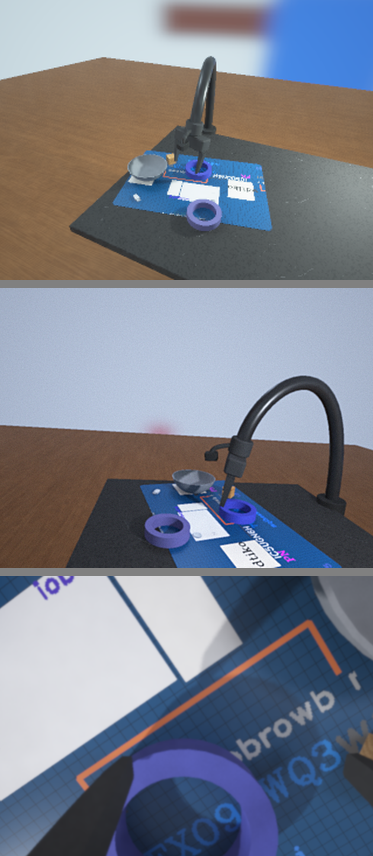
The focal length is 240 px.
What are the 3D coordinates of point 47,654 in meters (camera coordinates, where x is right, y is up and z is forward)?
(-0.083, 0.037, 0.146)

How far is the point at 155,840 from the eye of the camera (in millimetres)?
164

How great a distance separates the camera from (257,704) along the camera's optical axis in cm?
15.0

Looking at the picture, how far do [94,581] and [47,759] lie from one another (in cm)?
11.1

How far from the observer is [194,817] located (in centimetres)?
16.1

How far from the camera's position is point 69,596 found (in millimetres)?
141

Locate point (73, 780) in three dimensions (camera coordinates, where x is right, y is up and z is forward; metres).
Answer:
(-0.072, -0.041, 0.158)

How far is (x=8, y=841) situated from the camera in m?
0.164

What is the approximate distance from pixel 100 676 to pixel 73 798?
80mm

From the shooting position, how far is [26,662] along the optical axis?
14.7 centimetres

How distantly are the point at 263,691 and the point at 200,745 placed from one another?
0.169 ft

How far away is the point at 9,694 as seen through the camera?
0.491 feet

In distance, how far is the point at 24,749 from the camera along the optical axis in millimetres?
155

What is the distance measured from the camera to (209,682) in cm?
14.8

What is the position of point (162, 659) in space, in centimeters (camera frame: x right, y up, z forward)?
(-1.4, 3.4, 14.6)
